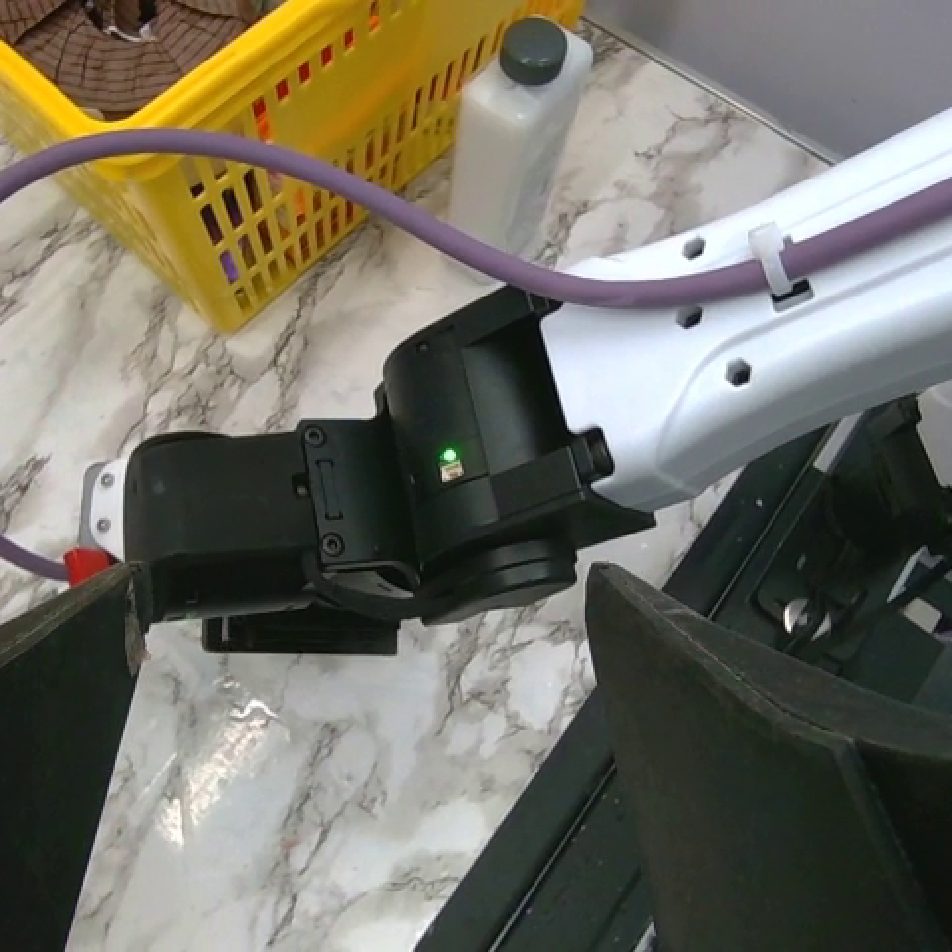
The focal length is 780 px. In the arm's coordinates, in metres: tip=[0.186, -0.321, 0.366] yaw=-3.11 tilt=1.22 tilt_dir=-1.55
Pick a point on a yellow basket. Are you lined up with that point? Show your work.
Yellow basket: at (350, 84)
Spot straight below the gripper: (371, 708)
Error right in the picture ≈ -0.014 m
Error up in the picture ≈ 0.317 m
Picture right, in the arm's axes = (cos(yaw), sin(yaw)) = (cos(-3.11), sin(-3.11)) = (-1.000, -0.032)
Picture up, in the arm's axes = (-sin(yaw), cos(yaw)) = (0.032, -1.000)
Move = error right × picture right + error up × picture up = -0.014 × (-1.000, -0.032) + 0.317 × (0.032, -1.000) = (0.024, -0.317) m
New position = tip + move = (0.186, -0.321) + (0.024, -0.317) = (0.210, -0.638) m
Distance to move = √(0.024² + (-0.317)²) = 0.318 m
Lined up (within 0.02 m)? 0.318 ≥ 0.02, so no
